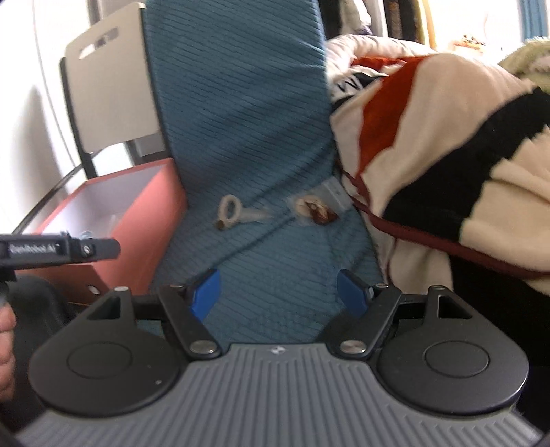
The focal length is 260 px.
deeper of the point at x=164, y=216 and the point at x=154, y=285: The point at x=164, y=216
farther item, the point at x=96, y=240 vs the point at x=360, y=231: The point at x=360, y=231
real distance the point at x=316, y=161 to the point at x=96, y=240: 43 cm
